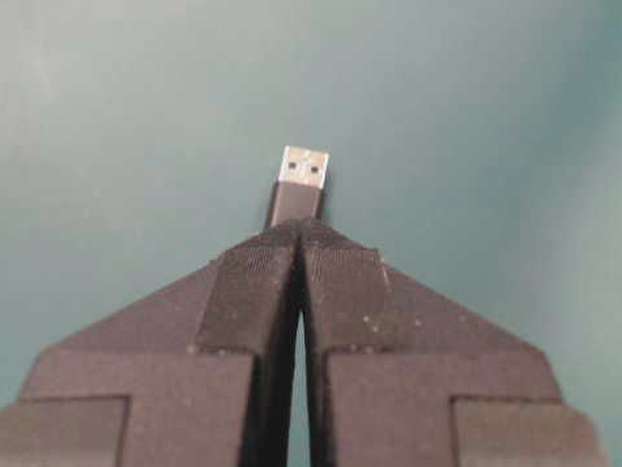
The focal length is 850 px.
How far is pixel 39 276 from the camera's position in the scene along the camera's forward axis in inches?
7.93

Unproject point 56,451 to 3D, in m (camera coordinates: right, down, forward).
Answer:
(-0.022, 0.019, 0.073)

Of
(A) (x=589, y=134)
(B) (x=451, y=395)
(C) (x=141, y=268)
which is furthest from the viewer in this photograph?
(A) (x=589, y=134)

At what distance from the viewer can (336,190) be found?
220mm

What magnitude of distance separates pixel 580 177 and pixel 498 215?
2.8 centimetres

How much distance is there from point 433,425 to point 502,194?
6.10 inches

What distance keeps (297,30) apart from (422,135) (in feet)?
0.167

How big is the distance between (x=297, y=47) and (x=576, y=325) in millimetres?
110

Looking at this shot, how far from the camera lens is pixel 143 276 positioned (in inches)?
7.96

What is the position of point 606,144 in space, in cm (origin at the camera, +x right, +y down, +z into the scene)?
(8.2, -2.5, 23.7)

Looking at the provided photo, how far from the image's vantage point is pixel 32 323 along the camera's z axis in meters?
0.195

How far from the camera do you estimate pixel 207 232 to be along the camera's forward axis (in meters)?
0.210

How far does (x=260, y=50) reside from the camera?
9.66 inches

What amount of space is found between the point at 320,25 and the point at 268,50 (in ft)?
0.063

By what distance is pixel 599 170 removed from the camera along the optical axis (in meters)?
0.232

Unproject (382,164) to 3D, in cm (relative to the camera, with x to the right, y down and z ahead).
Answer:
(1.9, -1.8, 22.6)

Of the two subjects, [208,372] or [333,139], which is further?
[333,139]

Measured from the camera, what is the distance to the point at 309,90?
0.238 meters

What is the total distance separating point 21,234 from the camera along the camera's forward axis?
20.8 centimetres

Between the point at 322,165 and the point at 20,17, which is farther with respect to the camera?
the point at 20,17

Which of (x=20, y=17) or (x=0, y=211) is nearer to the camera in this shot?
(x=0, y=211)

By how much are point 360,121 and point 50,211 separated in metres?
0.085

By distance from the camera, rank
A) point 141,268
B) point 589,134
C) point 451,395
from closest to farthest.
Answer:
point 451,395 < point 141,268 < point 589,134
